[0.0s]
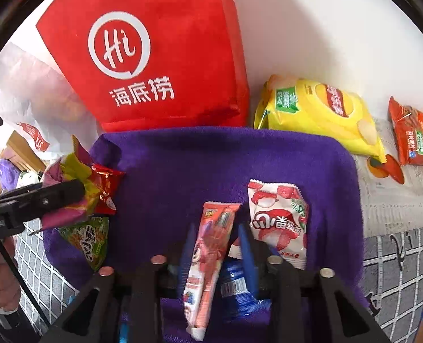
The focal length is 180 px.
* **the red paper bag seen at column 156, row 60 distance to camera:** 14 cm
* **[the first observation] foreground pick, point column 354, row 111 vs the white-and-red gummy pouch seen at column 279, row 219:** the white-and-red gummy pouch seen at column 279, row 219
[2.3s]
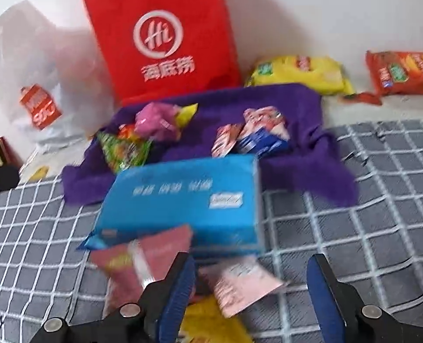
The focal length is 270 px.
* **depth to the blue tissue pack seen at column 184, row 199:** 23 cm
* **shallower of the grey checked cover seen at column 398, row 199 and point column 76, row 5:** the grey checked cover seen at column 398, row 199
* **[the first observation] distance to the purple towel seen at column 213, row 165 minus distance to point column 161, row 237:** 3 cm
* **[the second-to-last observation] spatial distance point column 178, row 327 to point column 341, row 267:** 14 cm
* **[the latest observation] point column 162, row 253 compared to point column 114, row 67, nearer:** point column 162, row 253
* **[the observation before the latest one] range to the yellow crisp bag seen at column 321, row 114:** 17 cm
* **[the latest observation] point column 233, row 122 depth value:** 41 cm
